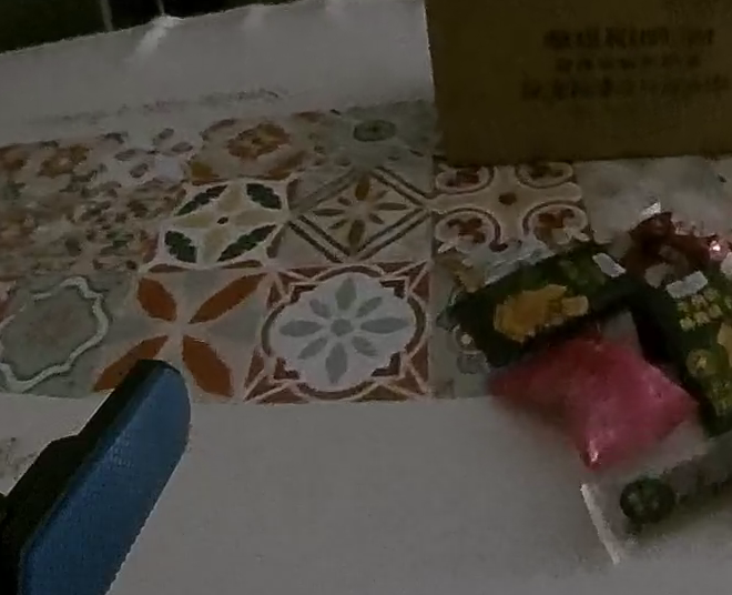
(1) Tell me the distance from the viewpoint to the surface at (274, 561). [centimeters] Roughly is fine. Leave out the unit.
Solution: 25
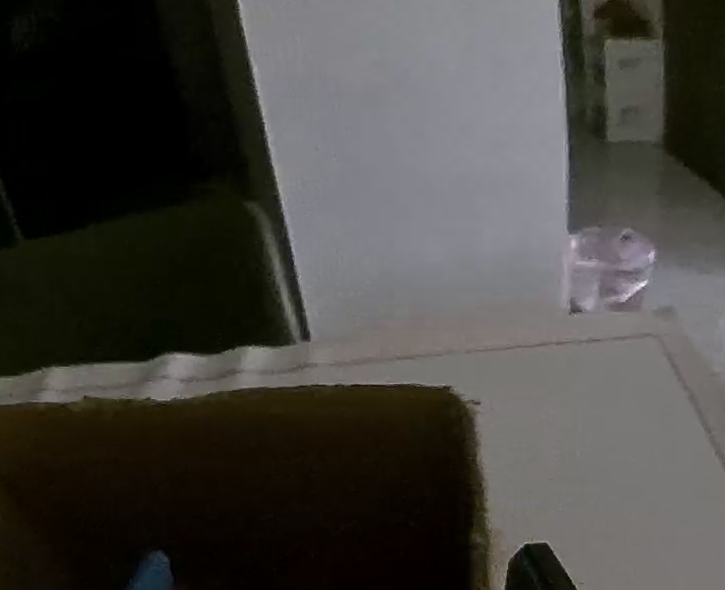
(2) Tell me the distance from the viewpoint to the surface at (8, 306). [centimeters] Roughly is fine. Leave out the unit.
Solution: 57
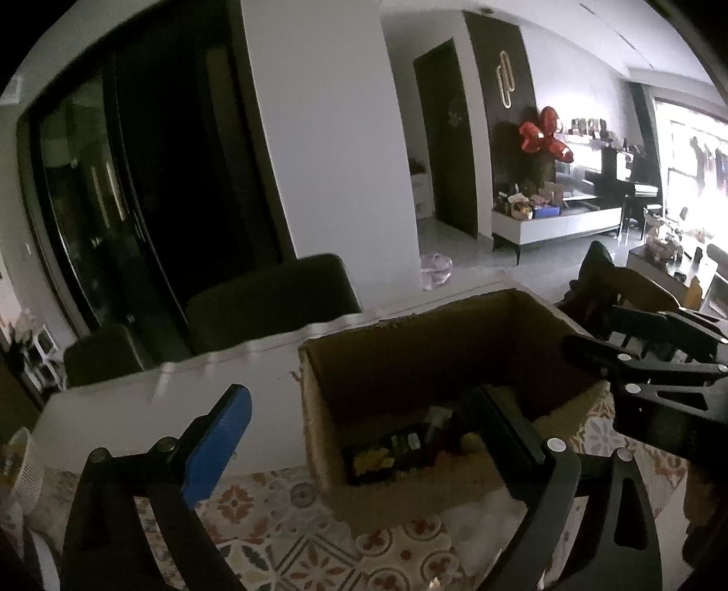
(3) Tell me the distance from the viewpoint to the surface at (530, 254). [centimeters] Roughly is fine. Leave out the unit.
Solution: 214
